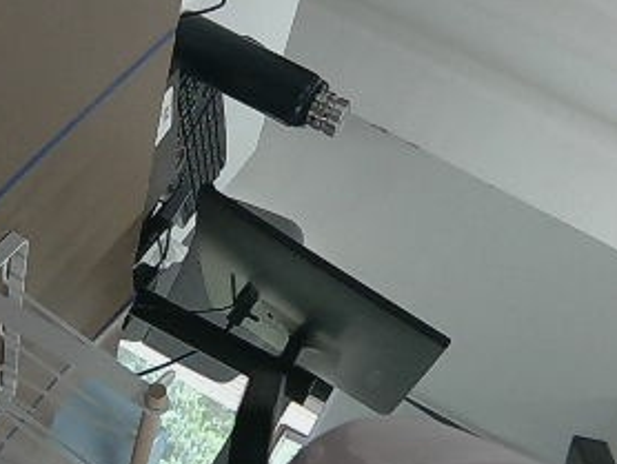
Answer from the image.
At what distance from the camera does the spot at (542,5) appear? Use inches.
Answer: Estimated at 115.3 in.
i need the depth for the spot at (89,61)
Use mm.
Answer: 752 mm from the camera.
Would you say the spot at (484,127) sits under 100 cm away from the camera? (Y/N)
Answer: N.
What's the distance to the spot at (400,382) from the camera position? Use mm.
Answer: Estimated at 1288 mm.
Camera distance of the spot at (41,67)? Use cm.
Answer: About 68.2 cm from the camera.
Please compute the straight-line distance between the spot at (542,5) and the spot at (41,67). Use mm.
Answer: Looks like 2456 mm.
